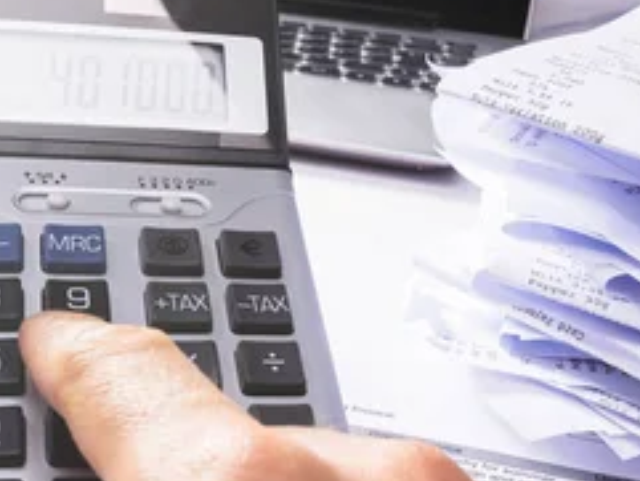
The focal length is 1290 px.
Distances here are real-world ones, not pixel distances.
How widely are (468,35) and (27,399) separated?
0.48 meters

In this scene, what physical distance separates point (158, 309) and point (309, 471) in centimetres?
12

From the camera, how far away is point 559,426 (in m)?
0.45

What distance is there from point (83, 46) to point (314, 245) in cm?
14

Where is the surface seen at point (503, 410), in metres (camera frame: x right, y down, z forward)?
(0.07, 0.06, 0.46)

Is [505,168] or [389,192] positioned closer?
[505,168]

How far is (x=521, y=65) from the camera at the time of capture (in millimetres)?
508

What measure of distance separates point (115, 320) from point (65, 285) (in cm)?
2

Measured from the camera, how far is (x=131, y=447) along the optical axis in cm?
31

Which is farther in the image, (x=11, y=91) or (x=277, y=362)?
(x=11, y=91)

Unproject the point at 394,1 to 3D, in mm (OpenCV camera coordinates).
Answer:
(44, -142, 779)

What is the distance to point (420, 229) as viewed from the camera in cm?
59

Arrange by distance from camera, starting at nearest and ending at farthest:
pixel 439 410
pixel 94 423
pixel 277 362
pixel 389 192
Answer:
pixel 94 423
pixel 277 362
pixel 439 410
pixel 389 192

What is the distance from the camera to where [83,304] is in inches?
15.8

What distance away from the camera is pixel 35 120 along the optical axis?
0.46 meters

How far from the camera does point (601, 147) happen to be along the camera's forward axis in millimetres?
474

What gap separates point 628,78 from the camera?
0.50 m

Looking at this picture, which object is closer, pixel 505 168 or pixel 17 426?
pixel 17 426

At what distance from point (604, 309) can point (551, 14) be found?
0.48 m

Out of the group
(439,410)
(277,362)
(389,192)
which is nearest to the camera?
(277,362)

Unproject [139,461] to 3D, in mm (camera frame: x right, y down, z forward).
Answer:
(-43, 52, 302)

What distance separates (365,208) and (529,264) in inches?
5.2

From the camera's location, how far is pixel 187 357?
0.37 meters
